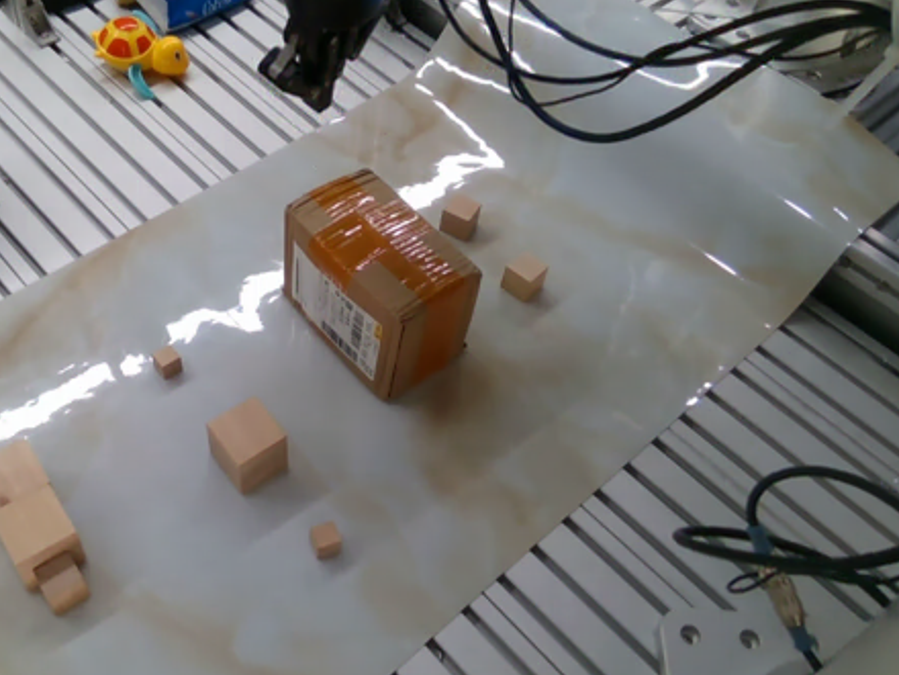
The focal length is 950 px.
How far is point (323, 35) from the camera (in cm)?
68.3
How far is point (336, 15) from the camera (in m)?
0.642
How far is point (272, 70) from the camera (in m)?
0.683
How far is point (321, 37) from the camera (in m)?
0.686
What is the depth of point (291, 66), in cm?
69.2
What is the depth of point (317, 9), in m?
0.640
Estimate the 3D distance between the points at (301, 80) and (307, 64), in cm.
3.8
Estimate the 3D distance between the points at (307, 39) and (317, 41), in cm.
1.6
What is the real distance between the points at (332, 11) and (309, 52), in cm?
5.3
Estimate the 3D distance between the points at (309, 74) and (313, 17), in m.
0.086
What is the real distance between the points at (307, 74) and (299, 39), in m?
0.063
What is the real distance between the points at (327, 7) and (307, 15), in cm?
1.9
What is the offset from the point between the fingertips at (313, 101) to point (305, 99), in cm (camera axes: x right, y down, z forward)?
-0.7, 0.2, -1.5
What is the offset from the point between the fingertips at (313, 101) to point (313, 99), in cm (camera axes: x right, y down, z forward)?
0.0, 0.4, -2.3
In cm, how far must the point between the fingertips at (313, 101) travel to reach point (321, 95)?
2.8
